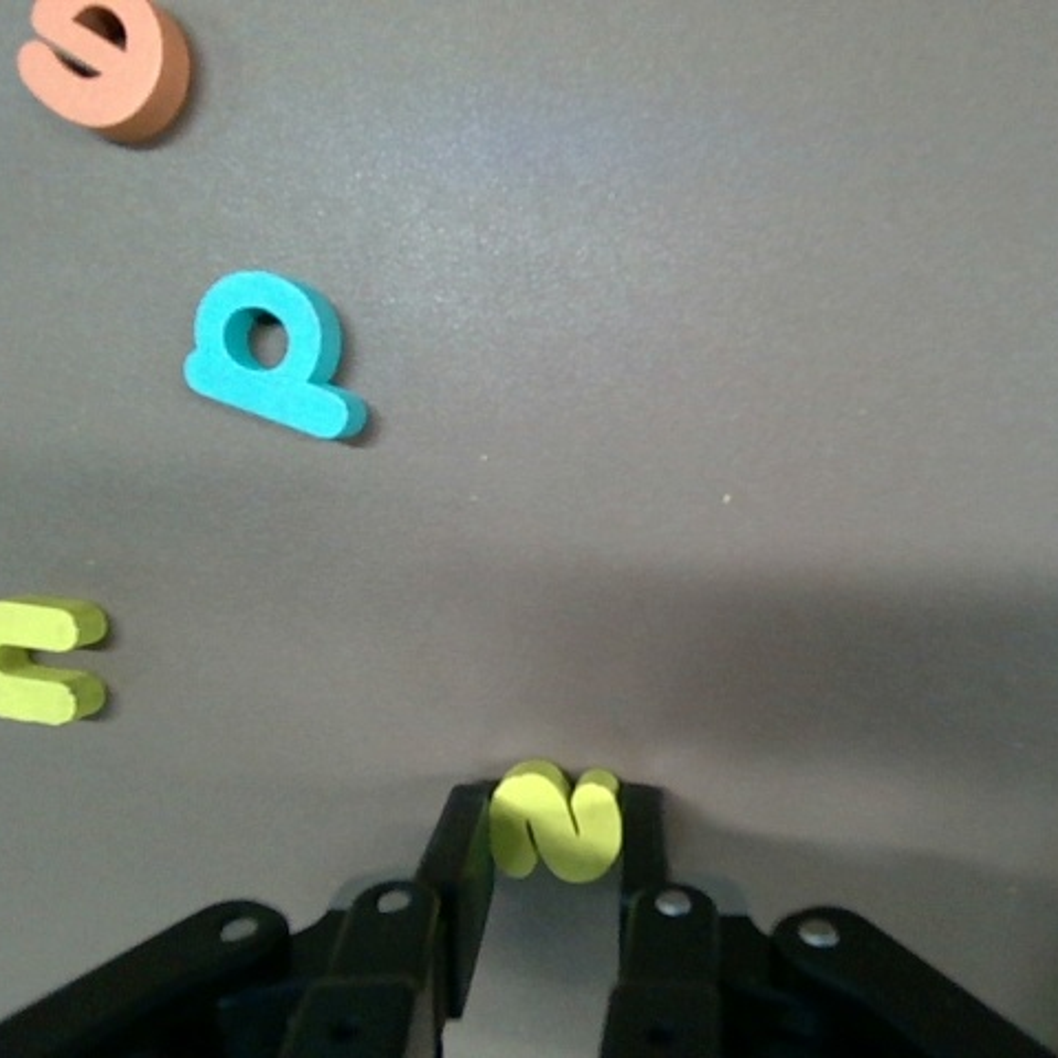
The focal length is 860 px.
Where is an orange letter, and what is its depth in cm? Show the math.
Pixel: (106, 58)
Opposite edges: (18, 71), (192, 71)
Size in the image = 192 - 18 = 174 px
True size ≈ 2.9 cm
Distance from the camera = focal length * true size / size in the image = 860 * 2.9 / 174 = 14.3 cm
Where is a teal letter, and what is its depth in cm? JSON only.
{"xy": [270, 355], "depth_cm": 15.7}
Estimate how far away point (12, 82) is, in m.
0.157
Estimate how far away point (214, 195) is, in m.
0.155
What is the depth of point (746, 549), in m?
0.151
